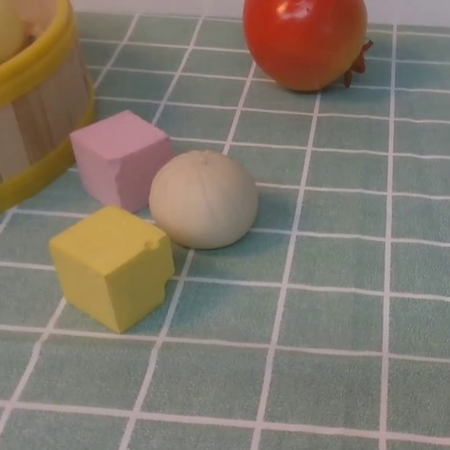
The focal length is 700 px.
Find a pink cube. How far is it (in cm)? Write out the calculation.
Pixel: (121, 146)
Opposite edges: (95, 198), (137, 115)
Span in pixels = √((137 - 95)² + (198 - 115)²) = 93 px
Real span ≈ 4.9 cm
Distance = focal length · real span / span in pixels = 700 · 4.9 / 93 = 36.9 cm
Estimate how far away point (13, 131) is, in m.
0.35
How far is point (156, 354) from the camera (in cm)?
30.0
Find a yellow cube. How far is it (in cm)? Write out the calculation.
Pixel: (111, 251)
Opposite edges: (86, 218), (145, 314)
Span in pixels = √((145 - 86)² + (314 - 218)²) = 113 px
Real span ≈ 4.9 cm
Distance = focal length · real span / span in pixels = 700 · 4.9 / 113 = 30.4 cm
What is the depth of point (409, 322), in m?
0.32
